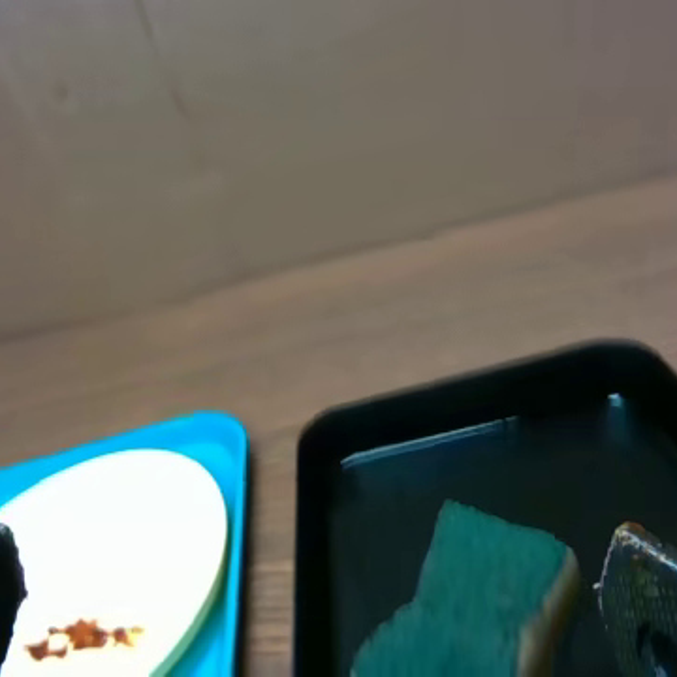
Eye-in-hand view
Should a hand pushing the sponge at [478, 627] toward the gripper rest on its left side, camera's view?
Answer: no
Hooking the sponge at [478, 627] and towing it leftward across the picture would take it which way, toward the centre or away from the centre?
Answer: toward the centre
